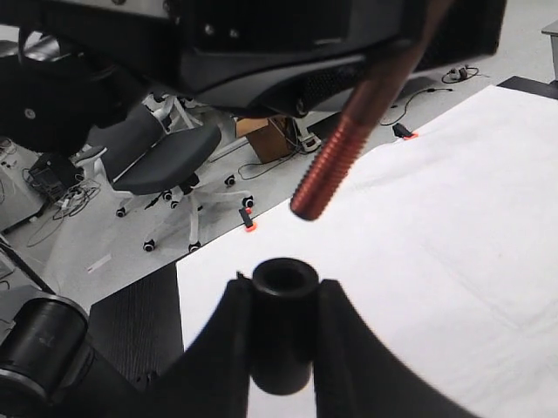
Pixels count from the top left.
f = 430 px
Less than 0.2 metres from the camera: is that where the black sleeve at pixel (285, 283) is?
yes
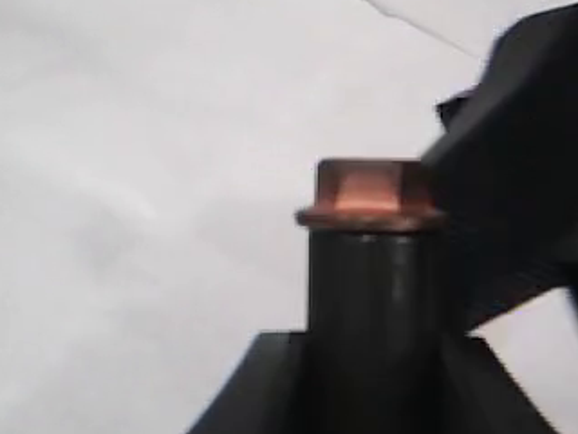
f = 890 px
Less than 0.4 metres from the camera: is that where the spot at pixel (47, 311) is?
no
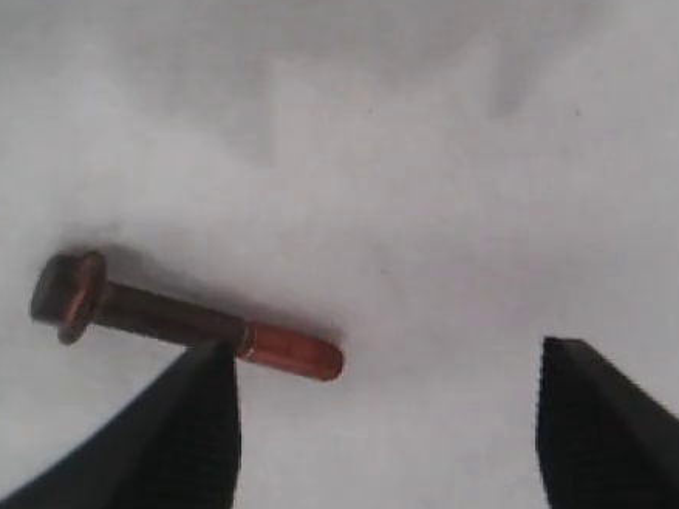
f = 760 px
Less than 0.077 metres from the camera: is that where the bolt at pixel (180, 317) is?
no
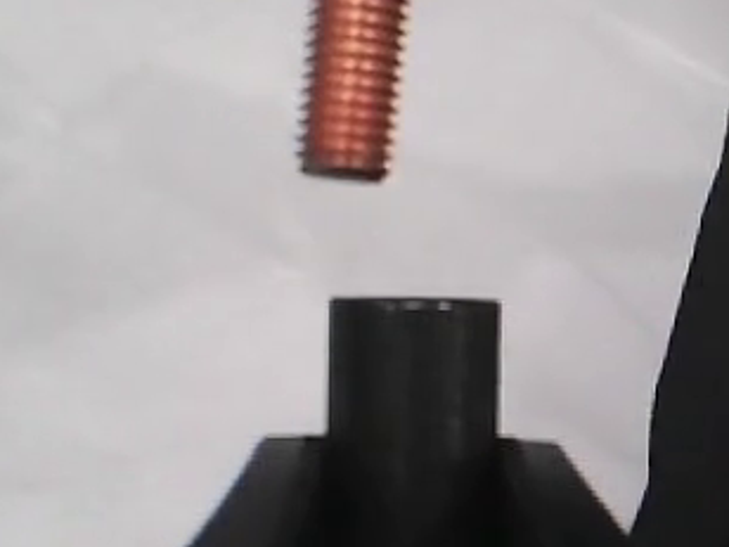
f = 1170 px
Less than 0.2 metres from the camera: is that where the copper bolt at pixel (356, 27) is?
yes
